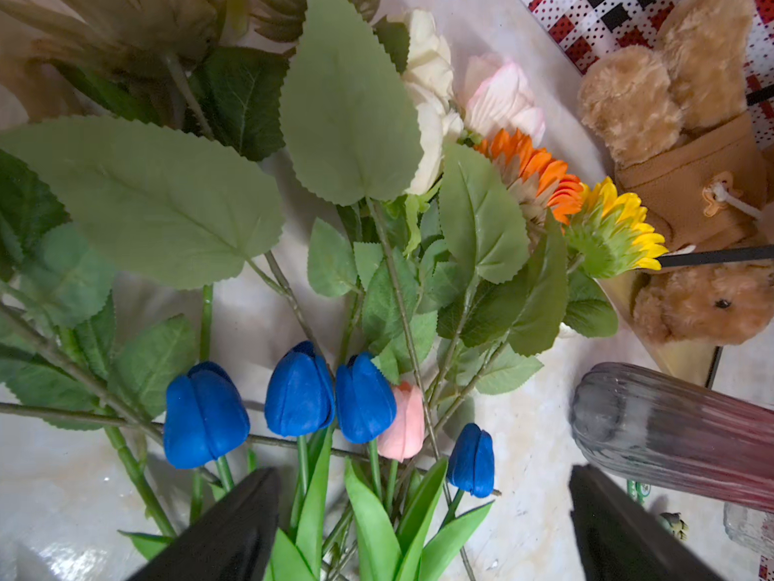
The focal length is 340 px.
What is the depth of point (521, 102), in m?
0.243
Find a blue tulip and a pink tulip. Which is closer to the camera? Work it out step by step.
Blue tulip: at (207, 419), depth ≈ 15.2 cm
Pink tulip: at (400, 442), depth ≈ 20.5 cm
Compare the depths: 15.2 < 20.5
Closer to the camera: blue tulip
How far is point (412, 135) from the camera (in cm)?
17.6
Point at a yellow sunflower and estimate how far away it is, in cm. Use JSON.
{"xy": [609, 233], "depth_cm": 25.2}
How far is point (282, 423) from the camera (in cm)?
17.1
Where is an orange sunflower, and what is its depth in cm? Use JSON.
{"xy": [535, 177], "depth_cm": 22.9}
